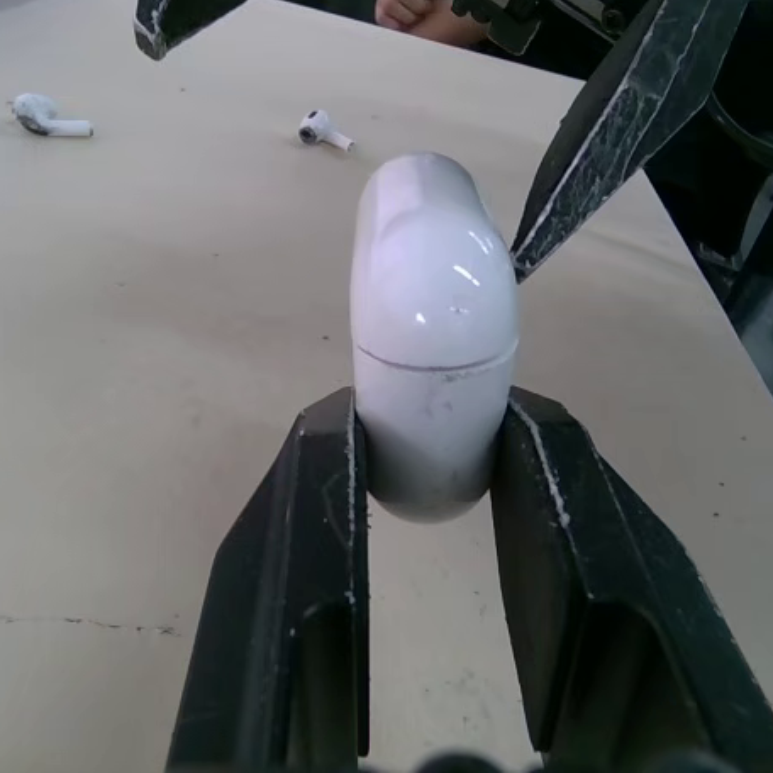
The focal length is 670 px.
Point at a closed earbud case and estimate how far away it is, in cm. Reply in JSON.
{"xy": [431, 297], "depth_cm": 7.3}
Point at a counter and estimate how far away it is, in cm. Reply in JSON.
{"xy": [83, 402], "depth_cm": 15.7}
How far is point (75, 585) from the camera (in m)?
0.12
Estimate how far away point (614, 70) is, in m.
0.10
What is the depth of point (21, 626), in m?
0.11
